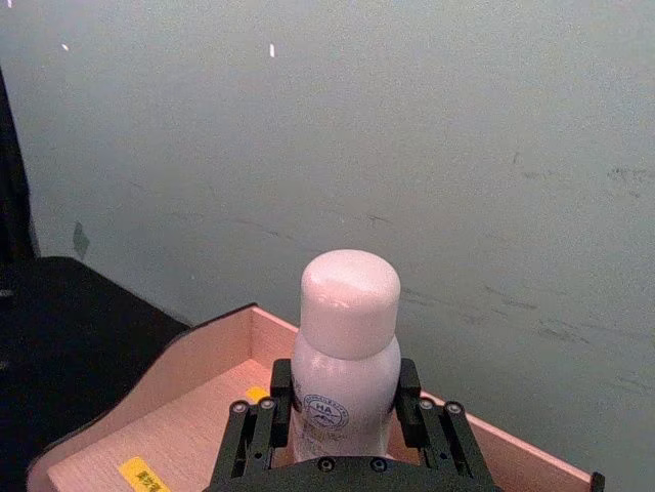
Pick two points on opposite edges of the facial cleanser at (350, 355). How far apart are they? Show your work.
Real span ≈ 3.8 cm
Edges: (294, 355), (400, 355)
Apparent span = 400 − 294 = 106 px
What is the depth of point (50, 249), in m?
0.85
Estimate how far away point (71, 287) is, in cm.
66.8
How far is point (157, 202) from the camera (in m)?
0.57
